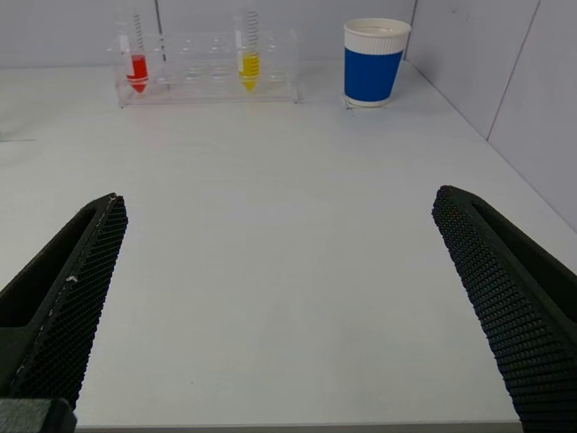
What distance is the surface at (212,306) from the camera at? A rough figure will do.
=> about 27 centimeters
depth from camera for the surface at (137,194)
A rough figure will do.
=> about 37 centimeters
Which lies at a shorter distance from the camera: the surface at (237,299) or the surface at (274,55)?
=> the surface at (237,299)
Between the surface at (387,69) and the surface at (391,334), which is further from where the shot was taken?
=> the surface at (387,69)
